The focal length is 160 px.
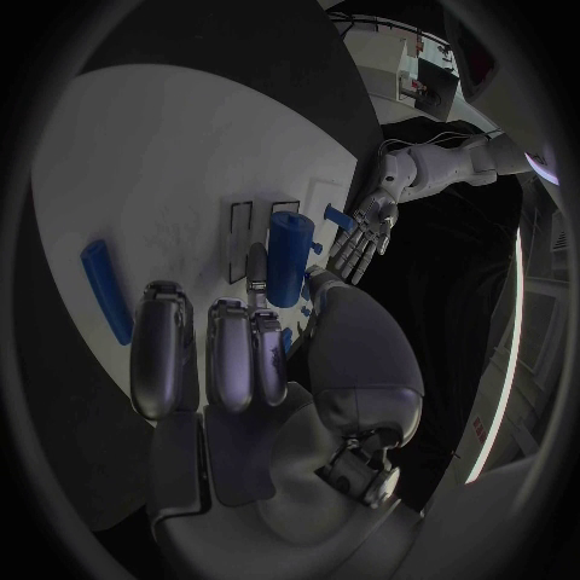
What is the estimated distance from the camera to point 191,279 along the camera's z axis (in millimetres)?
112

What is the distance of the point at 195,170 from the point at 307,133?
0.12 metres

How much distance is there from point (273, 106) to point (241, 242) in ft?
0.31

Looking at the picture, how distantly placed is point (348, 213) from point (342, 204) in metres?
0.08

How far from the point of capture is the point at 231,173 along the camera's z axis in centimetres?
10.2

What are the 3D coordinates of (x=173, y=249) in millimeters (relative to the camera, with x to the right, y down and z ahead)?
(-74, -21, 91)

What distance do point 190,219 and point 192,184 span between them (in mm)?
19

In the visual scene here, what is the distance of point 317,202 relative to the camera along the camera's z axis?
205mm

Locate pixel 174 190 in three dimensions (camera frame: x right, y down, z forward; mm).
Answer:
(-66, -47, 76)

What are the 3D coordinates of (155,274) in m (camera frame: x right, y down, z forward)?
(-0.085, -0.008, 0.085)

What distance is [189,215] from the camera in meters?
0.09

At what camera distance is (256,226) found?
0.427 feet

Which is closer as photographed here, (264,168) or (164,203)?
(164,203)

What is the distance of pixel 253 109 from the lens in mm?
89

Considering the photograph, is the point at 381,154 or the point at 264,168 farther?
the point at 381,154

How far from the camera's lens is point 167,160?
0.214 feet

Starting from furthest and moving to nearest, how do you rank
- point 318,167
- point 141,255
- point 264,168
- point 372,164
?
point 372,164
point 318,167
point 264,168
point 141,255

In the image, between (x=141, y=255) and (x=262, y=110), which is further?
(x=262, y=110)

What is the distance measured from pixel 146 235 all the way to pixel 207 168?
5.0 centimetres

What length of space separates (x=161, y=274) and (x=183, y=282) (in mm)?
19

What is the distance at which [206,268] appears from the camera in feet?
0.39

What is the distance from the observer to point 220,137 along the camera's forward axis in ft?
0.27

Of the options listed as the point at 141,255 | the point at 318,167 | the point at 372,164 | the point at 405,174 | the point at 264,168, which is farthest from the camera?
the point at 372,164
